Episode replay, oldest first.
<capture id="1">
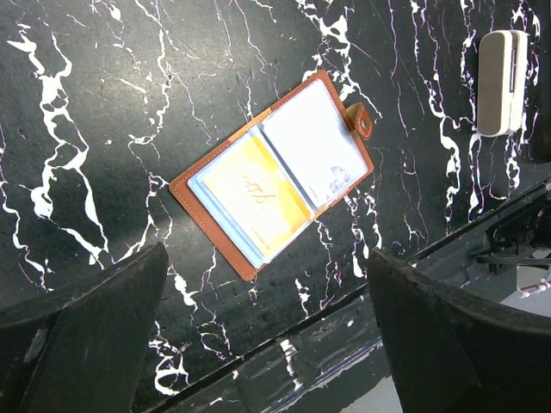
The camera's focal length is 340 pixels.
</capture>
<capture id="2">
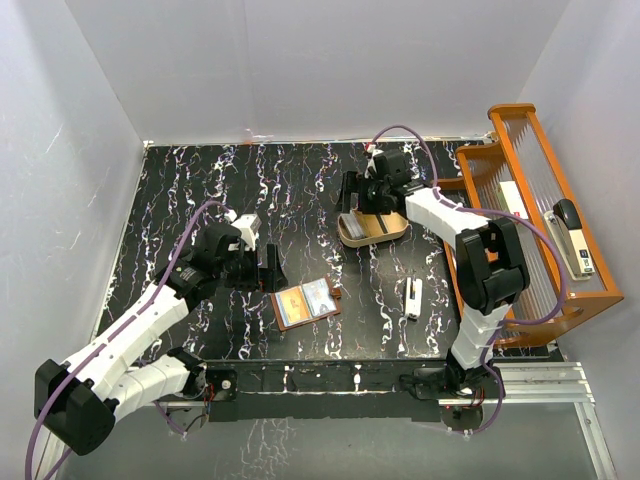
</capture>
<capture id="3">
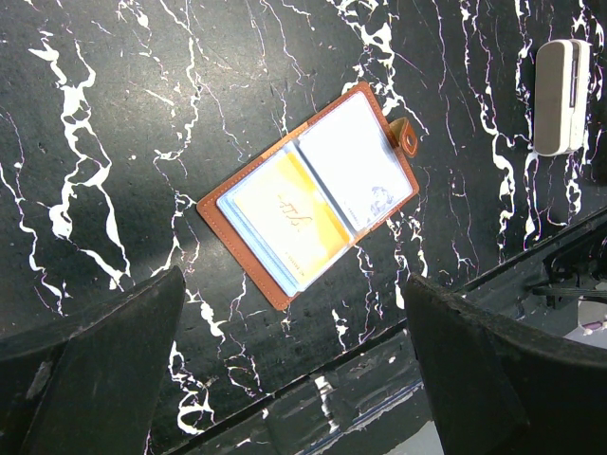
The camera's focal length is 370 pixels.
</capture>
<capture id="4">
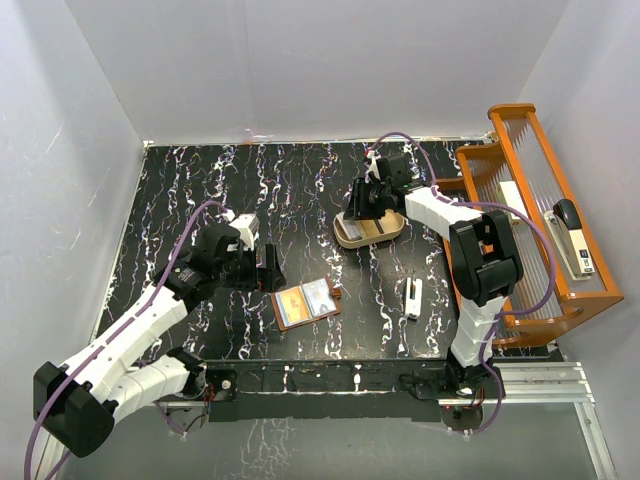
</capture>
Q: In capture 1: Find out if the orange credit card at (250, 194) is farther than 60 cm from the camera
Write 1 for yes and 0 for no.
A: 0
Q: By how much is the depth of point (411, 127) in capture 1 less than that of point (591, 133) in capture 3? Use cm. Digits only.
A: 7.5
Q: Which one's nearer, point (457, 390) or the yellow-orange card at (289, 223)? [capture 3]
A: point (457, 390)
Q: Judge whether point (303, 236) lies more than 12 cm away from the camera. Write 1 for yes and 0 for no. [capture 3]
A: 1
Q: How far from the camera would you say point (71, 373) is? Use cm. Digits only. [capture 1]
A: 7.8
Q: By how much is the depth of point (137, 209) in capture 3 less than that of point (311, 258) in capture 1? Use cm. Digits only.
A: 7.5
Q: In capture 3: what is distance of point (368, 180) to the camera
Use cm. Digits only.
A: 28.9
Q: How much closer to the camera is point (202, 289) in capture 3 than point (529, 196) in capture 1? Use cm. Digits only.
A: 18.0
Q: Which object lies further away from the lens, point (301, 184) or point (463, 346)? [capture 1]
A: point (301, 184)
